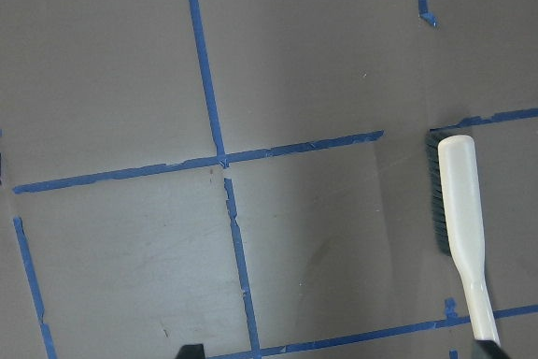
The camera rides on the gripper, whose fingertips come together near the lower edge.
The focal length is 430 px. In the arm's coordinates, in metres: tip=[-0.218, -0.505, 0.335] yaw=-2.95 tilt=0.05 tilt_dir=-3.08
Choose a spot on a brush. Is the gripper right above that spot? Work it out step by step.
Brush: pixel (451, 153)
Going straight down, the gripper lands at: (299, 212)
Gap right in the picture ≈ 0.159 m
Gap up in the picture ≈ 0.064 m
Picture right, in the arm's axes = (cos(yaw), sin(yaw)) = (cos(-2.95), sin(-2.95)) = (-0.982, -0.190)
Picture up, in the arm's axes = (-sin(yaw), cos(yaw)) = (0.190, -0.982)
Move = gap right × picture right + gap up × picture up = 0.159 × (-0.982, -0.190) + 0.064 × (0.190, -0.982) = (-0.144, -0.093) m
Goal = tip + move = (-0.218, -0.505) + (-0.144, -0.093) = (-0.362, -0.598) m
Distance to move = √((-0.144)² + (-0.093)²) = 0.171 m
Lined up (within 0.02 m)? 0.171 ≥ 0.02, so no
